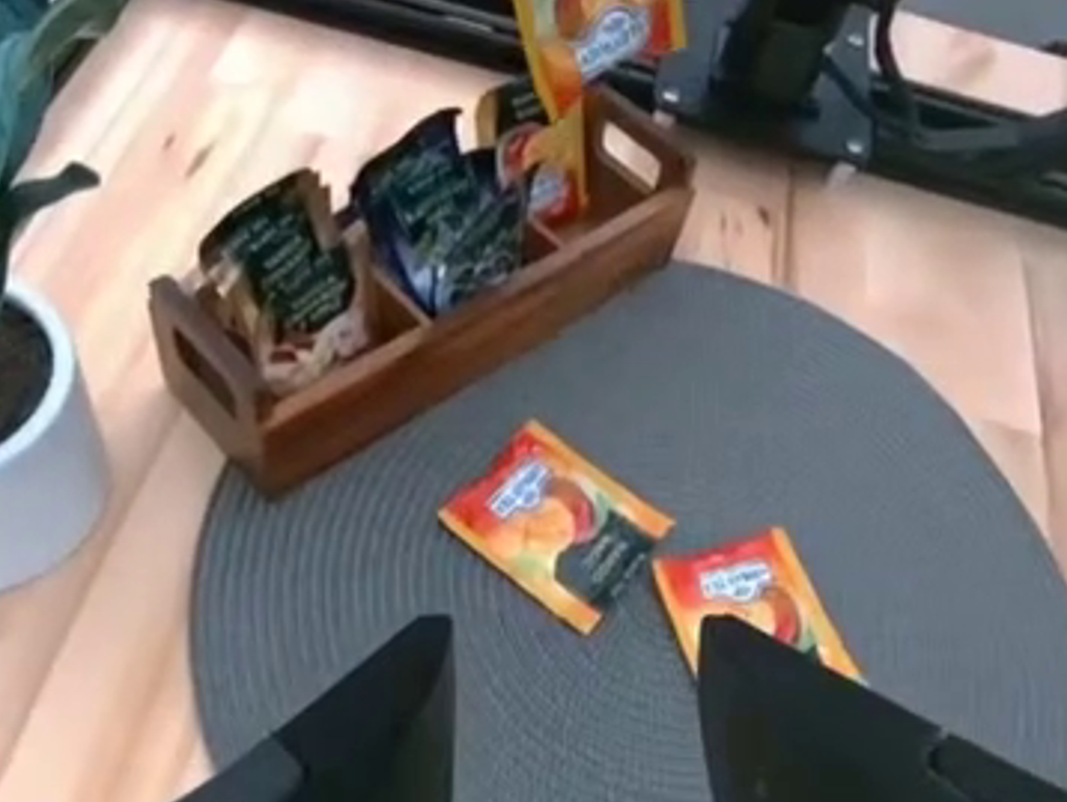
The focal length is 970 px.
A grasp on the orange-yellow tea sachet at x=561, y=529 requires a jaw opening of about 73 mm.
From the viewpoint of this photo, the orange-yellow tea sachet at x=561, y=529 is 394 mm away.
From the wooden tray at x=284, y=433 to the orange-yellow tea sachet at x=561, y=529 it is 117 mm.
